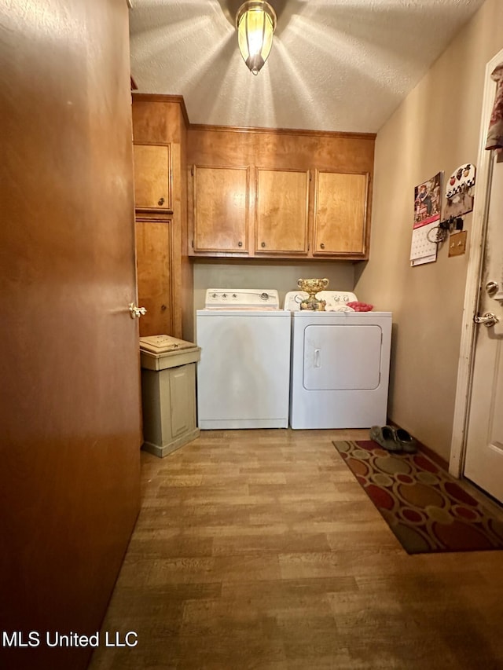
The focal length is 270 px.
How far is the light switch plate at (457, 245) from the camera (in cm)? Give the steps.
Endpoints: (458, 231), (457, 256)
Actual size ≈ 13.8 cm
Apparent size = √((458 − 457)² + (256 − 231)²) = 25 px
Distance from the camera = focal length × actual size / apparent size = 270 × 13.8 / 25 = 149.0 cm
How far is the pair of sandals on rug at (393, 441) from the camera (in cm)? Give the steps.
Endpoints: (369, 434), (416, 444)
Actual size ≈ 32.5 cm
Apparent size = √((416 − 369)² + (444 − 434)²) = 48 px
Distance from the camera = focal length × actual size / apparent size = 270 × 32.5 / 48 = 182.8 cm
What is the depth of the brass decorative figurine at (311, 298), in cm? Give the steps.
Endpoints: (313, 278), (313, 310)
Actual size ≈ 26.0 cm
Apparent size = 310 − 278 = 32 px
Distance from the camera = focal length × actual size / apparent size = 270 × 26.0 / 32 = 219.4 cm
